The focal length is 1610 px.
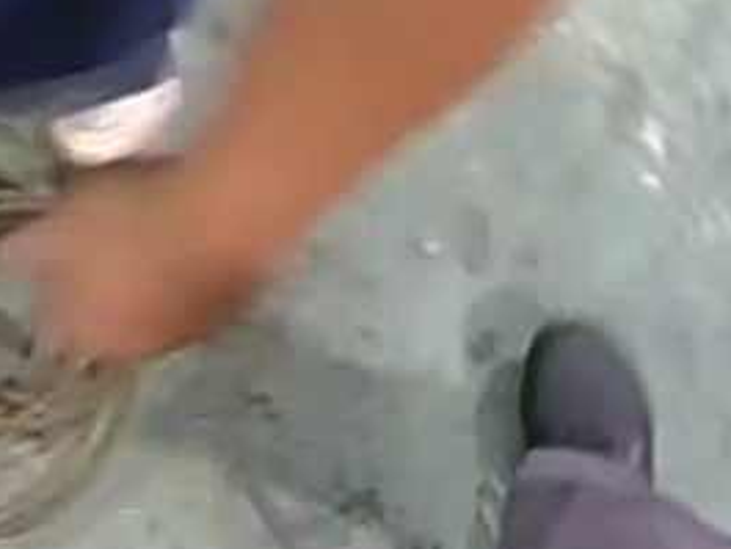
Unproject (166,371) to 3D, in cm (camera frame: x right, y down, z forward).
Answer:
(-18.8, 9.1, 151.3)

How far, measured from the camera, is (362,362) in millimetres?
1539

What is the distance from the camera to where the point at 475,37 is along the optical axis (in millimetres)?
476

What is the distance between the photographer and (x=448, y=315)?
154.8 cm

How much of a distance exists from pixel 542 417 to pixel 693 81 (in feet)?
1.213

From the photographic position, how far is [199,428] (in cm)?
152.3

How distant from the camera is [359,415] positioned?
1.536m

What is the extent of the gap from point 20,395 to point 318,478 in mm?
293

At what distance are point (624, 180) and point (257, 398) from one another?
1.349 feet

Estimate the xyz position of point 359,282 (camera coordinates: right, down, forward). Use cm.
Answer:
(-0.6, 0.8, 153.9)

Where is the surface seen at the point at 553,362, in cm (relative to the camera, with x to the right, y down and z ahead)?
(17.1, 8.2, 149.0)

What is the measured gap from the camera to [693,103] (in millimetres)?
1604

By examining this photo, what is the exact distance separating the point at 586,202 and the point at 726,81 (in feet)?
0.616

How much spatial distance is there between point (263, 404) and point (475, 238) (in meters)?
0.257

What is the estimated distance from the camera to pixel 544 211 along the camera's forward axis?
61.39 inches

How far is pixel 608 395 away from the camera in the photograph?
1.483 meters

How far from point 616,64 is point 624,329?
256 millimetres

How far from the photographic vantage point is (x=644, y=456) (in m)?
1.471
